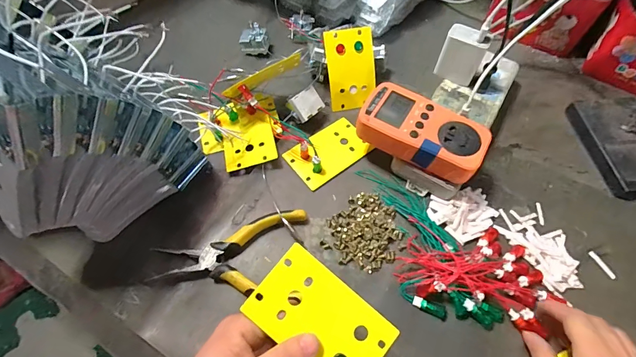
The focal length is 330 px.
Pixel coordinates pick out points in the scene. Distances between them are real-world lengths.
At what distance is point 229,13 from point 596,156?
0.542 meters

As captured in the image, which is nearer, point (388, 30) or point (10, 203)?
point (10, 203)

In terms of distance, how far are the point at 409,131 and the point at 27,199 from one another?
316 mm

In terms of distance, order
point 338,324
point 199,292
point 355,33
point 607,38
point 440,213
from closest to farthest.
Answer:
1. point 338,324
2. point 199,292
3. point 440,213
4. point 355,33
5. point 607,38

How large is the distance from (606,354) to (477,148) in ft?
0.601

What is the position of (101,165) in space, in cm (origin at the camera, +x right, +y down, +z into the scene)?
(-17.3, -1.0, 26.8)

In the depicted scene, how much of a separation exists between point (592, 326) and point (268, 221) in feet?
0.926

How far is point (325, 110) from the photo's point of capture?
1.405ft

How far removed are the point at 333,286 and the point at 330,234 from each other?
11.0cm

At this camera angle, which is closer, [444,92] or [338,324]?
[338,324]

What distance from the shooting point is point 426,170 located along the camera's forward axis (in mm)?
344

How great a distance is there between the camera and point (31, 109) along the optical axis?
19.2 cm

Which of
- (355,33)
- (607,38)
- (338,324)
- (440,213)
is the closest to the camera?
(338,324)

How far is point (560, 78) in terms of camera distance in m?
0.465

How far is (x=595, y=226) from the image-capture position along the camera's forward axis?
1.196ft

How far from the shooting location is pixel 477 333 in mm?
305

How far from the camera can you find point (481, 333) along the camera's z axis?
0.305 metres

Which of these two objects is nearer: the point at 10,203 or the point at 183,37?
the point at 10,203

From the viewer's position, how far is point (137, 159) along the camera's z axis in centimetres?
29.1

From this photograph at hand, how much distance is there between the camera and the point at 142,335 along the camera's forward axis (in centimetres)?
28.8

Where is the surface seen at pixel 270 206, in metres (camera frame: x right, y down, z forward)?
(-0.051, 0.031, 0.362)

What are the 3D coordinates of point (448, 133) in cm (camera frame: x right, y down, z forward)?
(13.0, -4.5, 33.3)

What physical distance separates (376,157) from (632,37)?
361 millimetres
